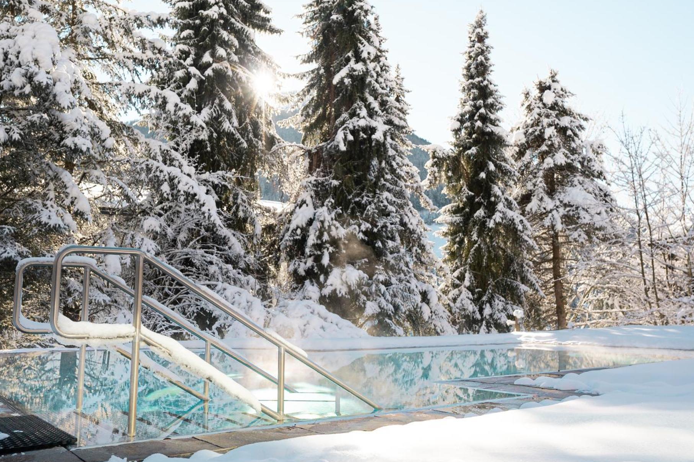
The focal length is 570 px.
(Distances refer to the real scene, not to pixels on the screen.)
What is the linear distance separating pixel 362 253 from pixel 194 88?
6.26 metres

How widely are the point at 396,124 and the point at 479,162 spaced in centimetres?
376

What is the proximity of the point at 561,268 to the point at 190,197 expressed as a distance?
1496 centimetres

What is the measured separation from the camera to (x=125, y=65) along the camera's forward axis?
12528 millimetres

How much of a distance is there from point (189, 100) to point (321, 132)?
4.70 meters

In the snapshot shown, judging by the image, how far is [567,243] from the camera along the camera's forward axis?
68.4ft

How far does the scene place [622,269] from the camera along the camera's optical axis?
711 inches

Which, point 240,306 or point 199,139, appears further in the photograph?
point 199,139

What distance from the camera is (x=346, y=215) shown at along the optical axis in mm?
15802

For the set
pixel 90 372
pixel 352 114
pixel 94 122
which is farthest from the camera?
pixel 352 114

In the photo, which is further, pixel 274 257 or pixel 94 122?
pixel 274 257

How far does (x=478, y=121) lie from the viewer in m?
20.6

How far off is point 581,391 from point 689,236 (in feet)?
41.3

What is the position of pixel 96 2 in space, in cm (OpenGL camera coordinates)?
(-563, 513, -1263)

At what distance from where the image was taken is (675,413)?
323 cm

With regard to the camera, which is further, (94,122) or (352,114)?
(352,114)

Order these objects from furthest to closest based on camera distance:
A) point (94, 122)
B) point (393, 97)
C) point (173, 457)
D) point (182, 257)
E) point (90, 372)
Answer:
point (393, 97) > point (182, 257) > point (94, 122) > point (90, 372) > point (173, 457)

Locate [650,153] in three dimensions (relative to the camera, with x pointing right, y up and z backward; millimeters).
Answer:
(8812, 2251, -16605)

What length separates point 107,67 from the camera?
12639 millimetres

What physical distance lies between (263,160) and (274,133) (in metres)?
0.98

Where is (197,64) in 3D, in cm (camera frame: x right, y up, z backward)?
(-406, 452, -1533)

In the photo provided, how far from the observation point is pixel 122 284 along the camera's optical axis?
4.60 metres

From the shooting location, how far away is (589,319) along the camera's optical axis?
990 inches
